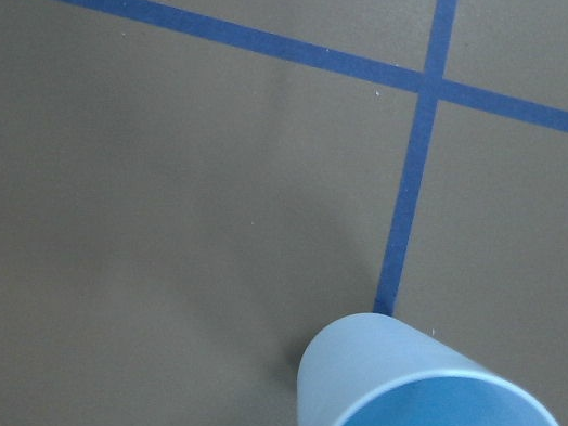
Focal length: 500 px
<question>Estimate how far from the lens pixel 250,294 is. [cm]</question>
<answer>22.7 centimetres or so.</answer>
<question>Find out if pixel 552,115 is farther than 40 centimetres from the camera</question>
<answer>No</answer>
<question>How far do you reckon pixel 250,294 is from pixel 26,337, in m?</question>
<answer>It comes to 0.098 metres.</answer>
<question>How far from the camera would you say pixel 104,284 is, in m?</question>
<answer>Around 0.218 metres.</answer>
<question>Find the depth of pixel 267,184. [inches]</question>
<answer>Looks like 8.9 inches.</answer>
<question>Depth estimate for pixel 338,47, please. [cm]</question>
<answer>23.0 centimetres or so.</answer>
